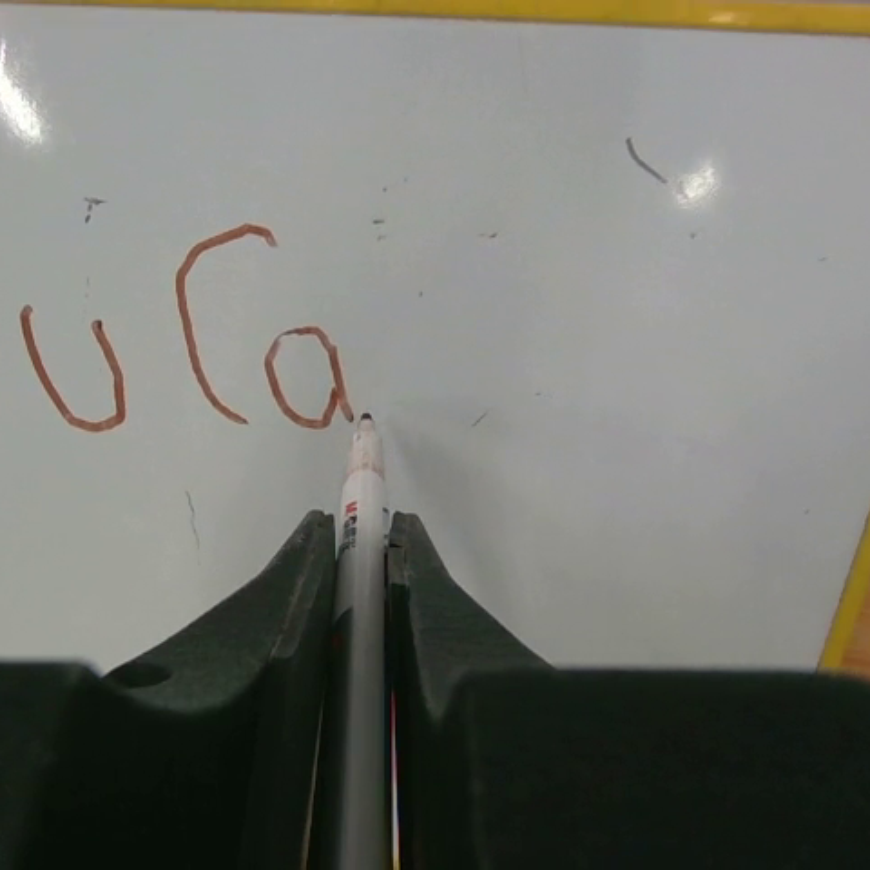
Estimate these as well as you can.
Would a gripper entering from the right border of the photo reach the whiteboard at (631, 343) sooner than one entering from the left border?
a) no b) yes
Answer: b
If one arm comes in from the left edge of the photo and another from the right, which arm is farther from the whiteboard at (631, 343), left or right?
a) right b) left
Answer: b
